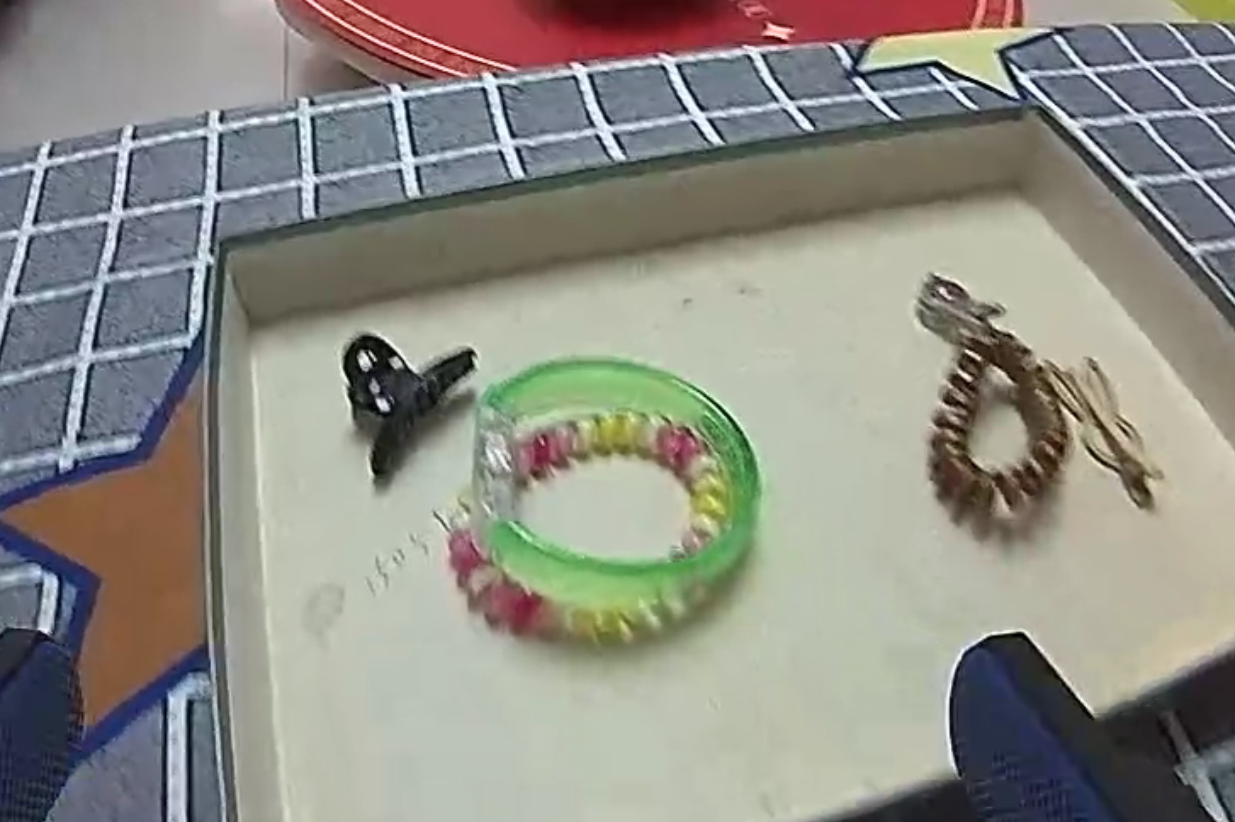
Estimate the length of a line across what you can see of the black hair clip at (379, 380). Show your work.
Physical size ≈ 2.9 cm
Endpoints: (345, 354), (428, 418)
Size in pixels = √((428 - 345)² + (418 - 354)²) = 105 px
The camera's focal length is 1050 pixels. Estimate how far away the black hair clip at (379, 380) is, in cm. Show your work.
Distance from the camera = focal length × physical size / size in pixels = 1050 × 2.9 / 105 = 29.0 cm
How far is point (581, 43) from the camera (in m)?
0.71
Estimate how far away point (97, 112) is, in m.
1.56
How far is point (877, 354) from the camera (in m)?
0.30
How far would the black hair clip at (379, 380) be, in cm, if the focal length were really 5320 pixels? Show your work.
Distance from the camera = focal length × physical size / size in pixels = 5320 × 2.9 / 105 = 146.9 cm
